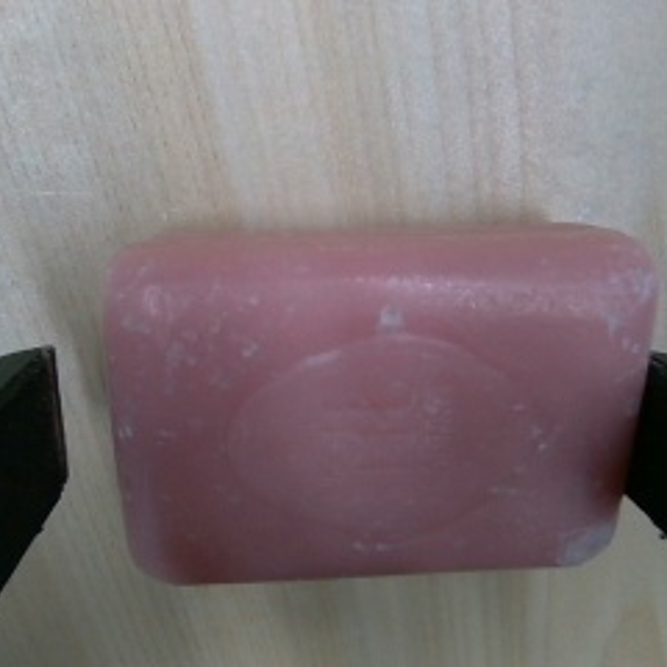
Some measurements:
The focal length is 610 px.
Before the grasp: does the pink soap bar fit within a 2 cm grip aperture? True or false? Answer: false
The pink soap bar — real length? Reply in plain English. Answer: The object referred to as the pink soap bar is roughly 6.5 cm long.
